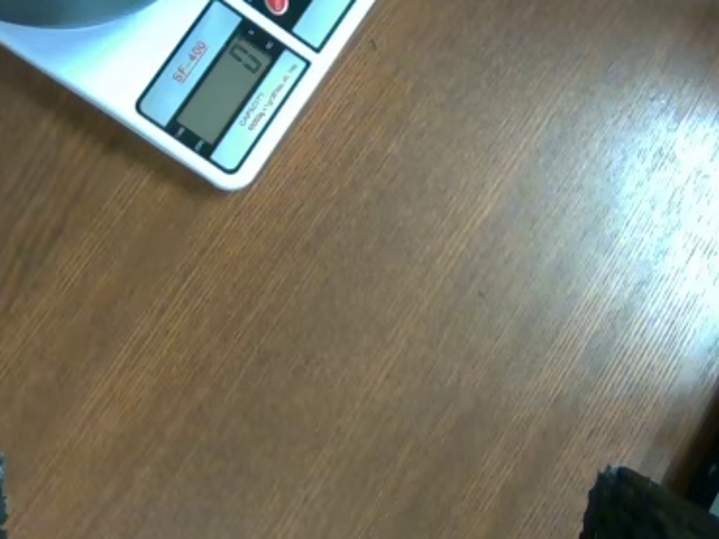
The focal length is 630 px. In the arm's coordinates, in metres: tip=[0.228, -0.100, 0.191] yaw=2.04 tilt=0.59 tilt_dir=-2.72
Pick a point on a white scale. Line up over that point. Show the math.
White scale: pixel (202, 68)
Going straight down, the gripper lands at: (290, 402)
Gap right in the picture ≈ -0.043 m
Gap up in the picture ≈ 0.155 m
Picture right, in the arm's axes = (cos(yaw), sin(yaw)) = (cos(2.04), sin(2.04)) = (-0.452, 0.892)
Picture up, in the arm's axes = (-sin(yaw), cos(yaw)) = (-0.892, -0.452)
Move = gap right · picture right + gap up · picture up = -0.043 · (-0.452, 0.892) + 0.155 · (-0.892, -0.452) = (-0.119, -0.108) m
Target = tip + move = (0.228, -0.100) + (-0.119, -0.108) = (0.109, -0.208) m
Distance to move = √((-0.119)² + (-0.108)²) = 0.161 m
Lined up before moving (within 0.02 m)? 0.161 ≥ 0.02, so no
